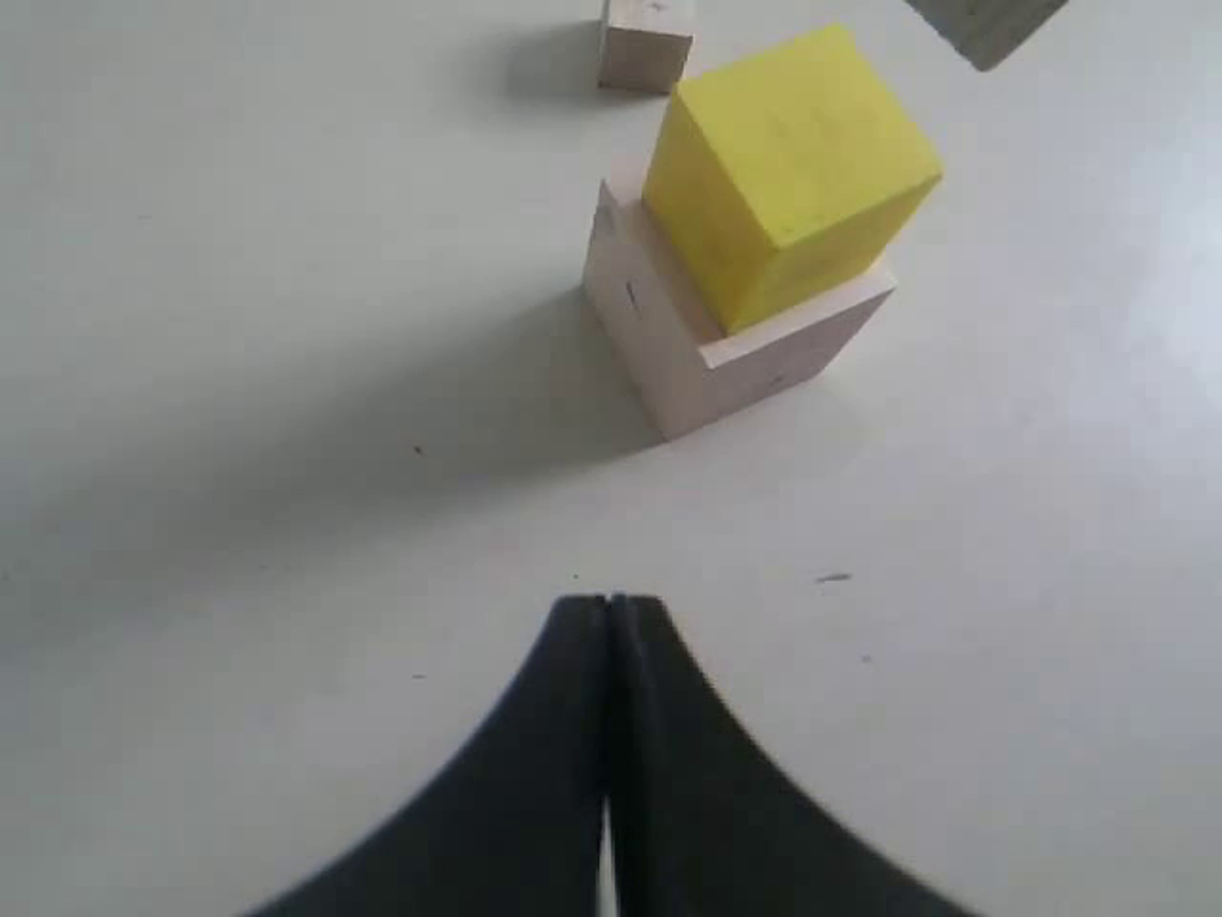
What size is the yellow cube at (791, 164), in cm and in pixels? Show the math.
Real size ≈ 7.9 cm
Edges: (670, 238), (897, 101)
Size in the image = √((897 − 670)² + (238 − 101)²) = 265 px
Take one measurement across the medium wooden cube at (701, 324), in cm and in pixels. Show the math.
Real size ≈ 10.3 cm
Edges: (585, 284), (823, 368)
Size in the image = √((823 − 585)² + (368 − 284)²) = 252 px
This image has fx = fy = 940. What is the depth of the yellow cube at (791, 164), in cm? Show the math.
Distance from the camera = focal length × real size / size in the image = 940 × 7.9 / 265 = 28.0 cm
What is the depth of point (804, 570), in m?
0.37
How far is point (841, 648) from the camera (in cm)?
36.2
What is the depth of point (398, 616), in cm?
34.6
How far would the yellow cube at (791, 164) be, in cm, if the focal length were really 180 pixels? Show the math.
Distance from the camera = focal length × real size / size in the image = 180 × 7.9 / 265 = 5.4 cm
